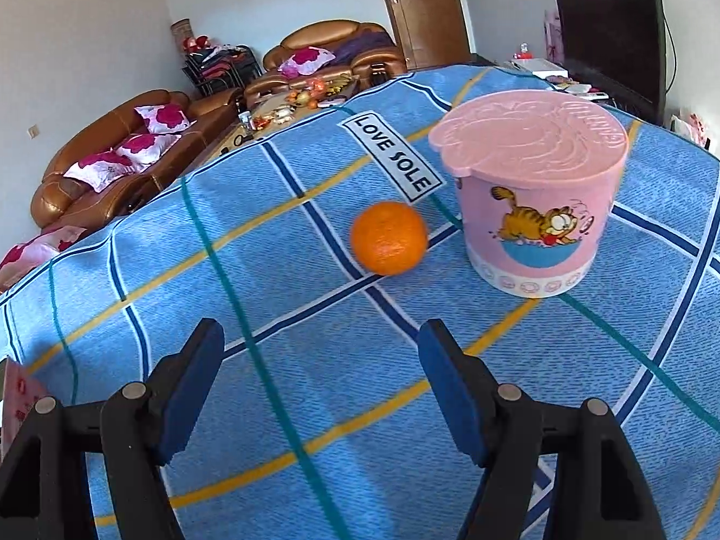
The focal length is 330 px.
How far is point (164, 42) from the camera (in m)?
3.183
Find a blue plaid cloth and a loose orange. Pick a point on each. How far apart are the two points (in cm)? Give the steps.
Blue plaid cloth: pixel (261, 323), depth ≈ 19.7 cm
Loose orange: pixel (389, 238), depth ≈ 18.6 cm
Gap across the image ≈ 9.1 cm
Depth gap = 19.7 - 18.6 = 1.1 cm
Distance = √(gap across the image² + depth gap²) = √(9.1² + 1.1²) = 9.2 cm
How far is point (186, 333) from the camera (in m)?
0.209
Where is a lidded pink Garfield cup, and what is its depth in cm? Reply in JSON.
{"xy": [532, 199], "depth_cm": 11.3}
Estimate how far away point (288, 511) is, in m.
0.105
